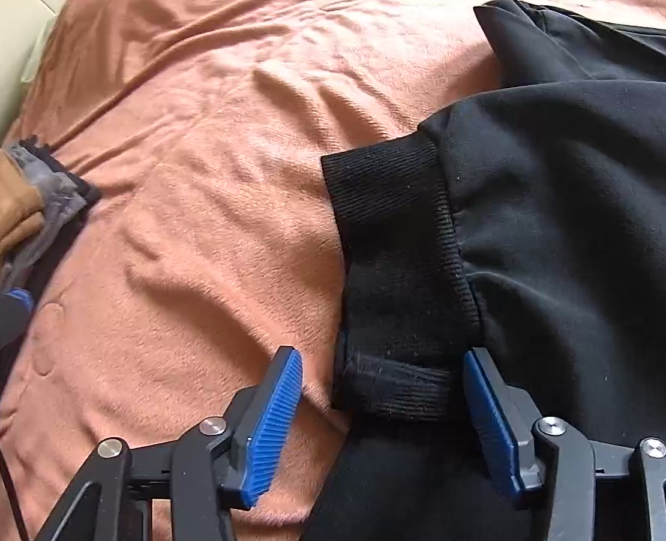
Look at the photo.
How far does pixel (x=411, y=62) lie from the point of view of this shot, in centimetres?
22.7 centimetres, roughly.
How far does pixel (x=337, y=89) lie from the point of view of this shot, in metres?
Close to 0.224 metres.
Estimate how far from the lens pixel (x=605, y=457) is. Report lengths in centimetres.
Roughly 6.3 centimetres from the viewpoint.
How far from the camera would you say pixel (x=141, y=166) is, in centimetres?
Around 21.9 centimetres.
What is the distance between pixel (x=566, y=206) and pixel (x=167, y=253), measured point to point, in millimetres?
Straight line: 178 millimetres.
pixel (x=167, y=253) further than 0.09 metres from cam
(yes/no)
yes
